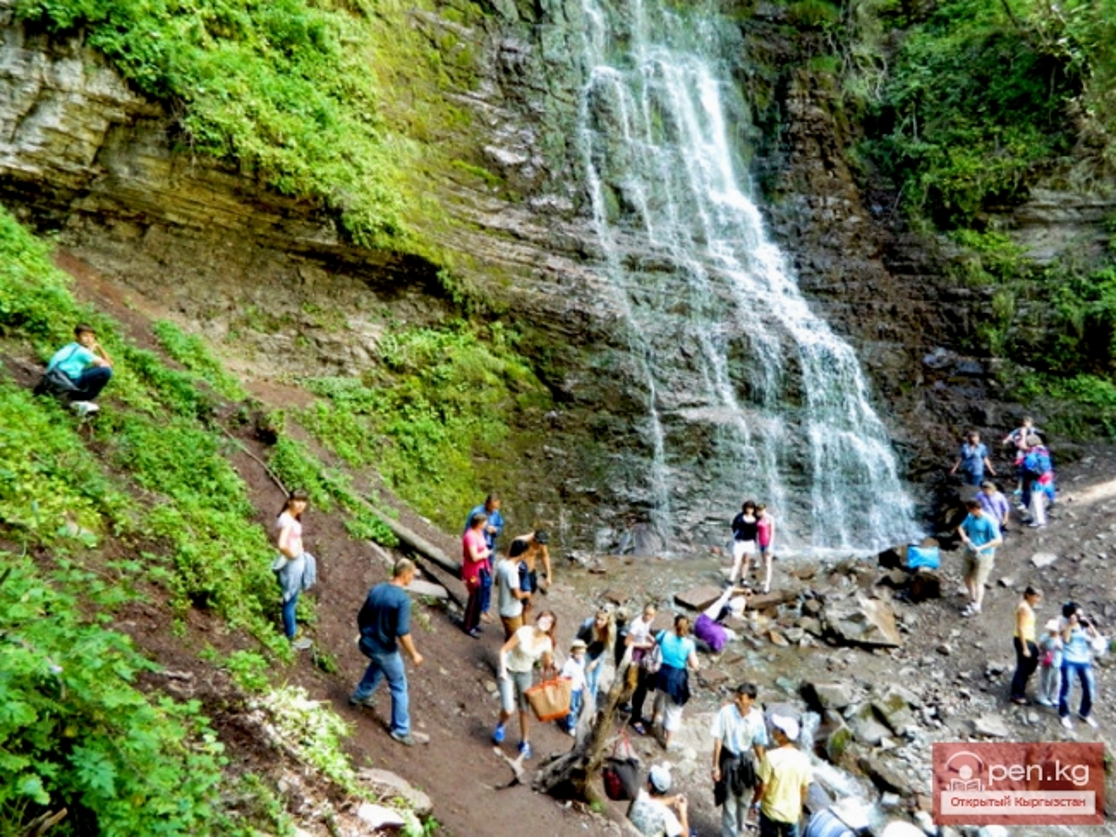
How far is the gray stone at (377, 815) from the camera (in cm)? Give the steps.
Opposite edges: (355, 812), (405, 825)
True span: about 34.7 cm
Span in pixels = sqrt((405 - 355)^2 + (825 - 812)^2) = 52 px
Focal length: about 670 px
Depth = focal length * true span / span in pixels = 670 * 34.7 / 52 = 447.1 cm
